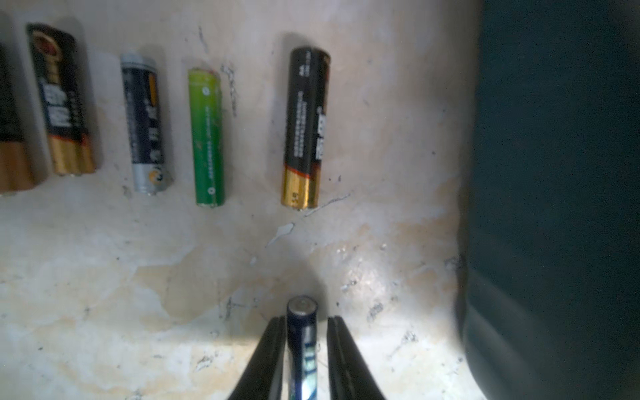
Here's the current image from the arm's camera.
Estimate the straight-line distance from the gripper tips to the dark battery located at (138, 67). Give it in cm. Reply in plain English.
10.9 cm in a straight line.
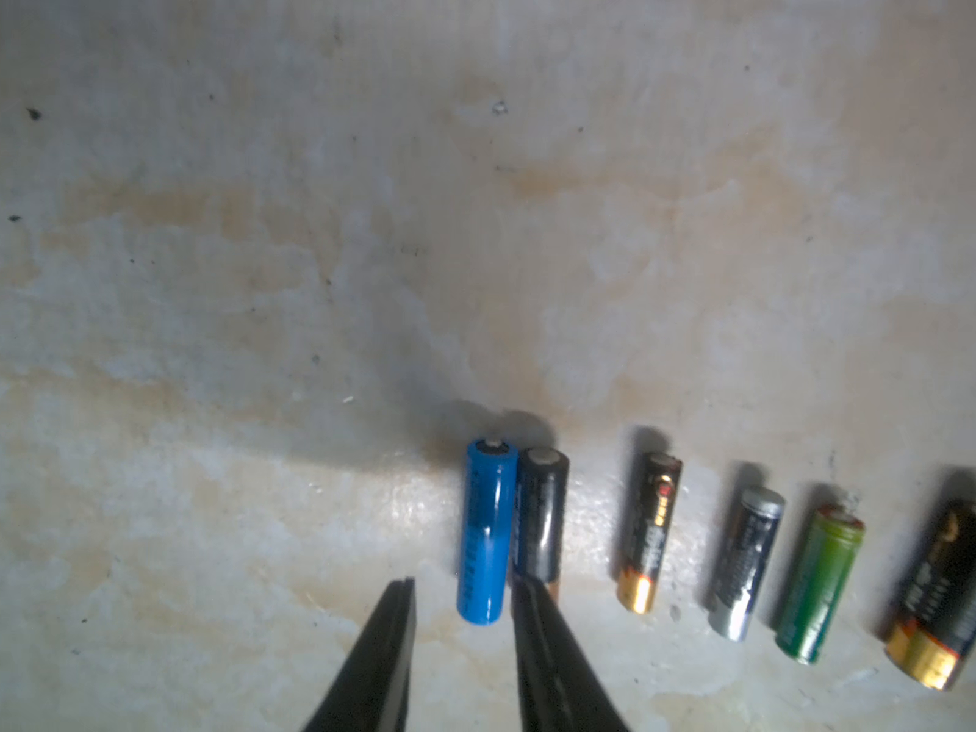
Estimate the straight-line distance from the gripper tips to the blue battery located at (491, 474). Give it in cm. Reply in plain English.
2.7 cm in a straight line.
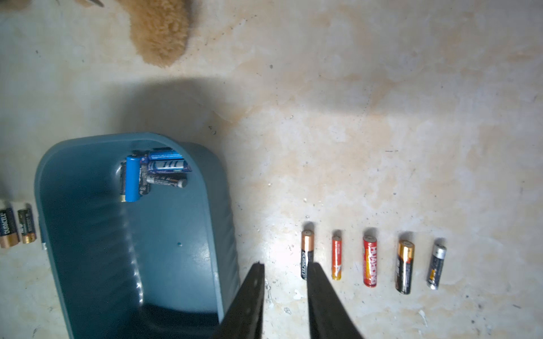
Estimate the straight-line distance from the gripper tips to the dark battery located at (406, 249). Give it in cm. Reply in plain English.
15.7 cm in a straight line.
